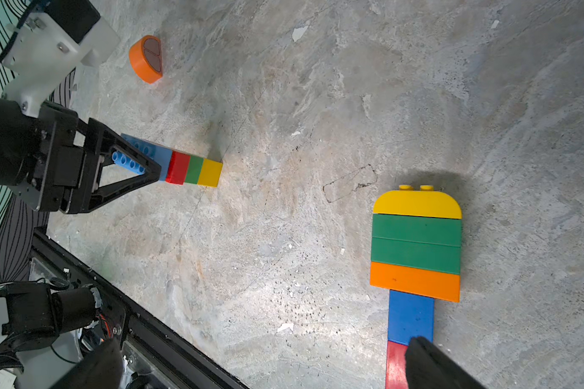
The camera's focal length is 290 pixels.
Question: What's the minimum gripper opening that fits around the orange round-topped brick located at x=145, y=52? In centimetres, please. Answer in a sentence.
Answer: Side to side, the width of the orange round-topped brick located at x=145, y=52 is about 4.8 cm.

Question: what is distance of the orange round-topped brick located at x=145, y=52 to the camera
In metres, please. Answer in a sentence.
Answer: The orange round-topped brick located at x=145, y=52 has a depth from the camera of 0.448 m.

